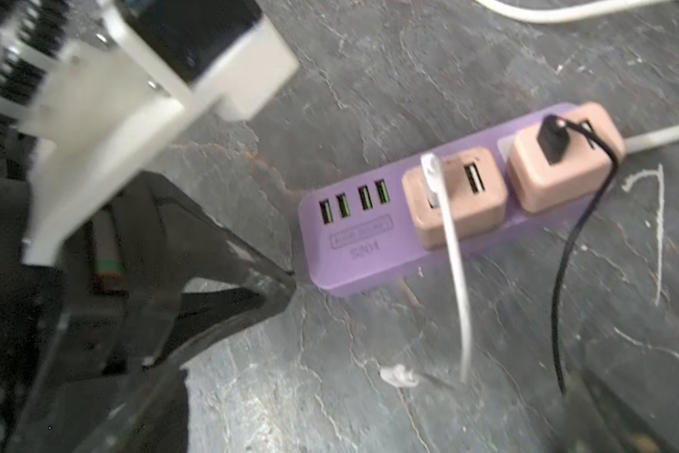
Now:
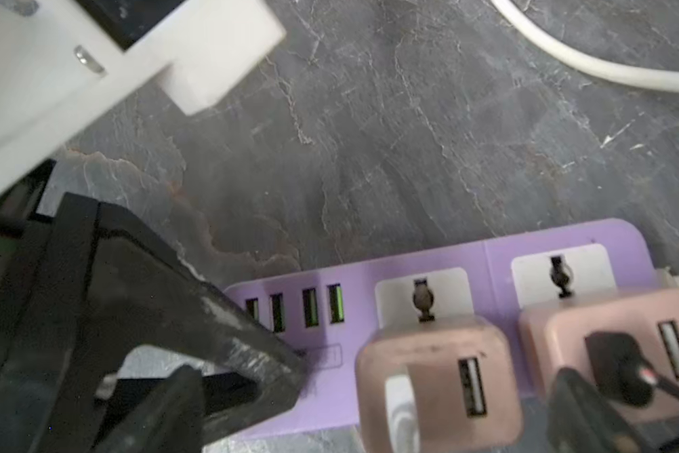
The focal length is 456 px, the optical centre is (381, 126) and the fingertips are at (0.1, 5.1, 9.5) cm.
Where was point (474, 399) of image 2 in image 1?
[477, 182]
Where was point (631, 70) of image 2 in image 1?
[562, 11]
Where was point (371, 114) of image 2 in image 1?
[389, 81]
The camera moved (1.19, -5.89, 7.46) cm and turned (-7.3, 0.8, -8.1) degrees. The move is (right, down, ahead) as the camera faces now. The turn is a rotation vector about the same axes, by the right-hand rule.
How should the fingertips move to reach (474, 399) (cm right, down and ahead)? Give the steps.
Same point in image 1: (477, 182)
Lens distortion: small
With the camera's turn undone = (477, 182) rotated by (7.3, -0.8, 8.1) degrees = (465, 136)
Parallax in y = 136 − 399 = -263 px
Pixels from centre = 136 − 126 = 10 px
Depth = (focal length × move down − pixels from centre × move ahead) / parallax = (456 × (-5.89) − 10 × 7.46) / (-263) = (-2685.84 − 74.6) / (-263) = -2760.44 / (-263) = 10.5 cm
Right of the camera ≈ 2.2 cm
Down from the camera ≈ 5.9 cm
Offset = (right, down, depth) − fingertips = (2.2, 5.9, 10.5) − (0.1, 5.1, 9.5) = (2.1, 0.8, 1.0) cm
Between the fingers? maybe
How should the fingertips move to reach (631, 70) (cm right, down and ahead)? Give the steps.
Same point in image 1: (562, 11)
Lens distortion: small, but non-square pixels can throw off triangulation
Estimated depth ≈ 17.8 cm
Right of the camera = (x − centre x) × depth / focal length = (631 − 381) × 17.8 / 456 = 9.8 cm
Down from the camera = (y − centre y) × depth / focal length = (70 − 126) × 17.8 / 456 = -2.2 cm
Offset = (right, down, depth) − fingertips = (9.8, -2.2, 17.8) − (0.1, 5.1, 9.5) = (9.7, -7.3, 8.3) cm
Between the fingers? no
